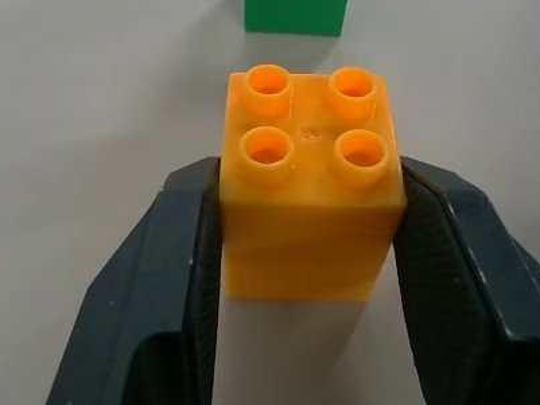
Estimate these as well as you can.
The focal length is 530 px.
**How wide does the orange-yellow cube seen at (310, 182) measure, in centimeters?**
Approximately 3.0 centimeters.

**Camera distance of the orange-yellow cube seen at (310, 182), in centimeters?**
About 8.9 centimeters from the camera.

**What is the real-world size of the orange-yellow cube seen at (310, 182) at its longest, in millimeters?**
close to 46 millimeters

